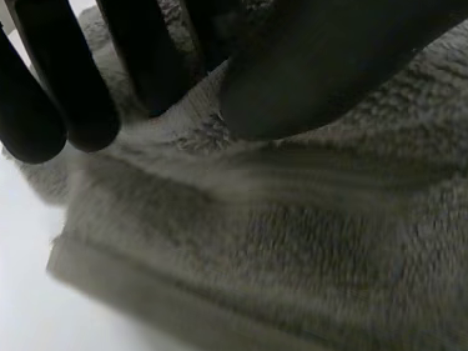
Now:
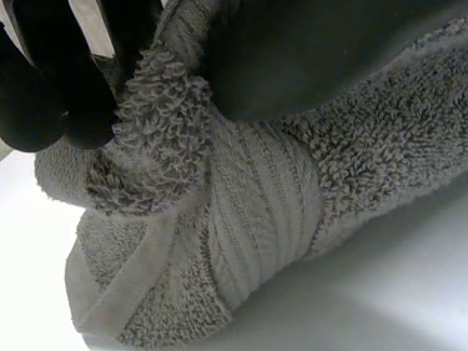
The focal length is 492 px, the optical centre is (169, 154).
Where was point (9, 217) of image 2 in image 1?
out of view
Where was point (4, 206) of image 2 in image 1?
out of view
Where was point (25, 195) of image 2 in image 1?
out of view
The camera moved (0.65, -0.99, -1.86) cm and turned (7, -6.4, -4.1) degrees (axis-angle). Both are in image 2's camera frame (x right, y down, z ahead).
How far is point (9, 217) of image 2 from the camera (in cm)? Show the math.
In image 1: out of view, so can't triangulate
Depth: about 49.1 cm
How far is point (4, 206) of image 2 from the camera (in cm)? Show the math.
In image 1: out of view, so can't triangulate
Depth: about 52.3 cm
